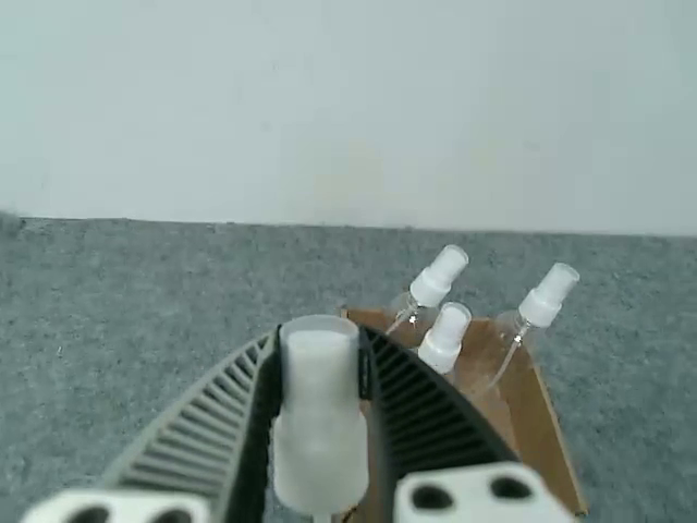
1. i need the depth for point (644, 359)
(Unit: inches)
I'd estimate 18.1 in.
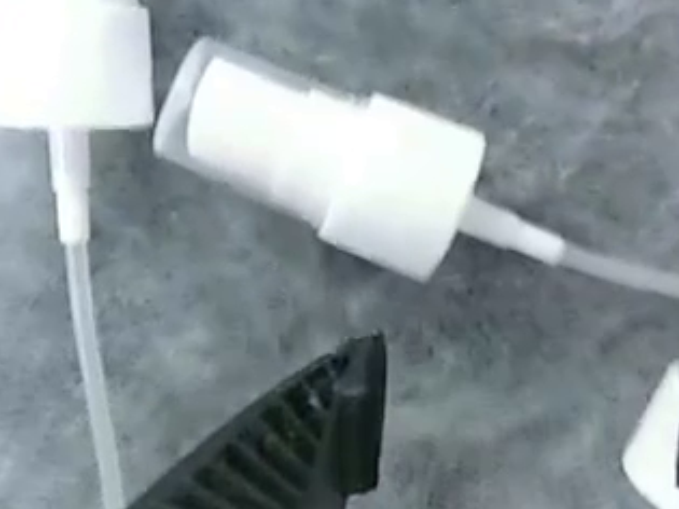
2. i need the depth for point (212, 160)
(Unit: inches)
I'd estimate 5.7 in.
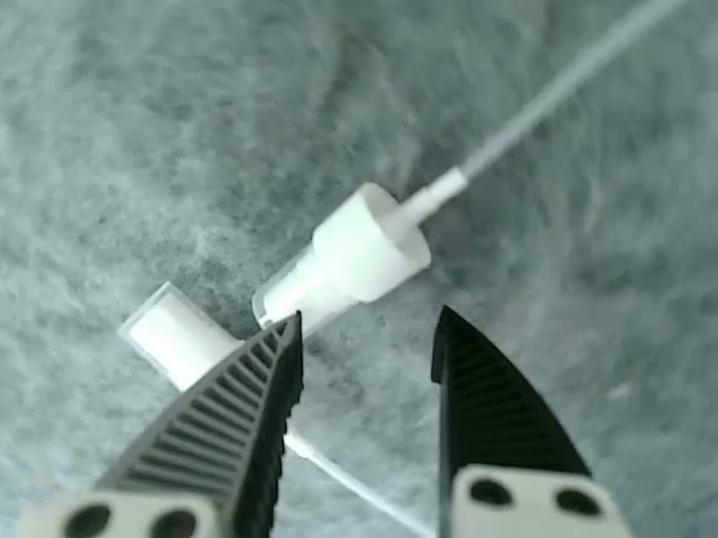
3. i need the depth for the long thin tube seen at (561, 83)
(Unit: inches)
I'd estimate 5.2 in.
